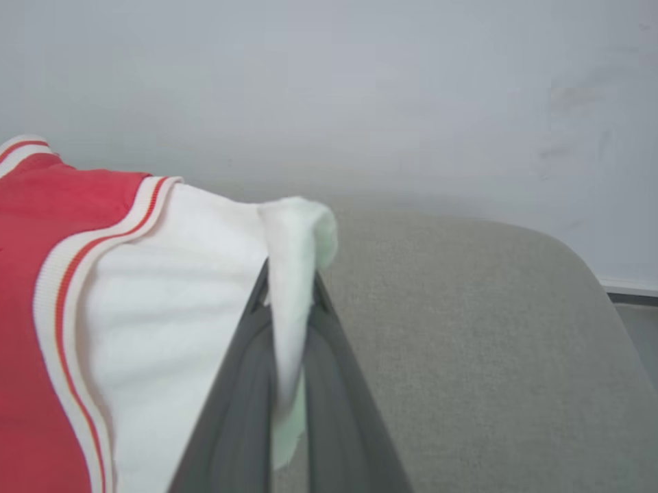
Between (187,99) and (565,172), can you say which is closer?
(187,99)

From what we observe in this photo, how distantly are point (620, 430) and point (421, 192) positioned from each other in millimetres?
371

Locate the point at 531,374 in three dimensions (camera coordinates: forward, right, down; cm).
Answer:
(30.1, 17.0, 10.8)

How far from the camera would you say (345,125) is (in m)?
0.473

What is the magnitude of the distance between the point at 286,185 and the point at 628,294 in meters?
0.678

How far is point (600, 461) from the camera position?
264 mm

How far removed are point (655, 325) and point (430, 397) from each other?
0.644m

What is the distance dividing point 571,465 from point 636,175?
0.455 m

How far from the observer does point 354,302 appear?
0.322 metres

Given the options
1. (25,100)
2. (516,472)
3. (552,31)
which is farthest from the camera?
(25,100)

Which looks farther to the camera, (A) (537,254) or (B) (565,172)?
(B) (565,172)

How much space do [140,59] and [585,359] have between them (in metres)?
0.594

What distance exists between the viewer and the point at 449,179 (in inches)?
21.11

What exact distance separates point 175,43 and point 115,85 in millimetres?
118

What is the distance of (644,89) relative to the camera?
428mm

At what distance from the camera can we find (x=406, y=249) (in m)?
0.378

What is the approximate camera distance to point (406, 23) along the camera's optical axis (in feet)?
1.247

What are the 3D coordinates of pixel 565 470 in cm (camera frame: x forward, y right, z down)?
(25.6, 17.2, 16.3)

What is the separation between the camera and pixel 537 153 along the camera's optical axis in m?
0.499

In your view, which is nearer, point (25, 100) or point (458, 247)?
point (458, 247)

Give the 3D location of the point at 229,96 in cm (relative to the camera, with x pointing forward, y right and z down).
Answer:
(44.1, -13.5, -20.7)

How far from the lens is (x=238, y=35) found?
38.5 centimetres

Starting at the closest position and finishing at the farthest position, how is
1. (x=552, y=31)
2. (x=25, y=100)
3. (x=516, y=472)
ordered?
1. (x=516, y=472)
2. (x=552, y=31)
3. (x=25, y=100)
